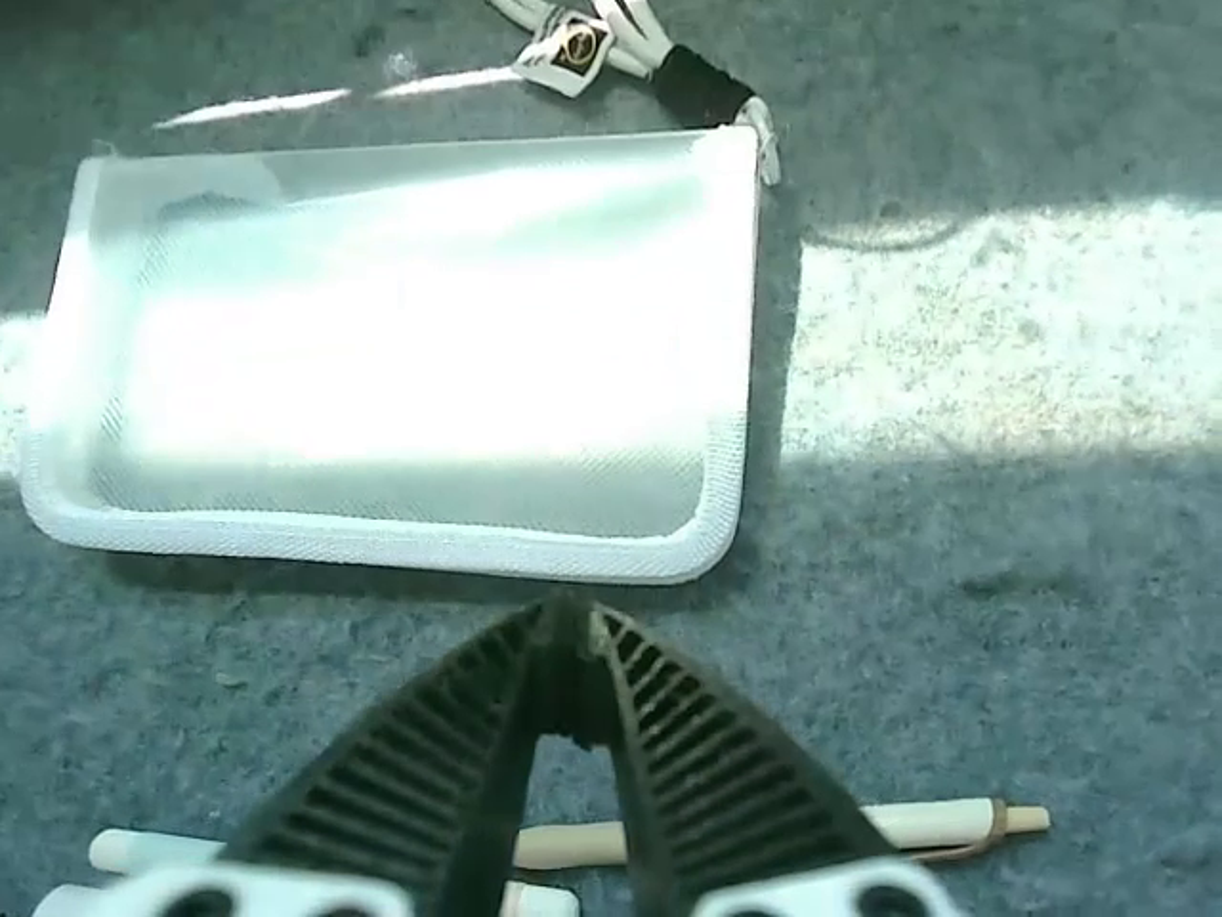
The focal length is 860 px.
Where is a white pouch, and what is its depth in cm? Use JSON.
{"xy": [403, 325], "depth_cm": 27.4}
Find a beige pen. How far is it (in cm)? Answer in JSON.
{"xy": [917, 828], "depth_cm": 21.5}
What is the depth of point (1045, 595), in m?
0.229
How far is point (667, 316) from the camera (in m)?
0.261
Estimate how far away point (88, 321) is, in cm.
29.3
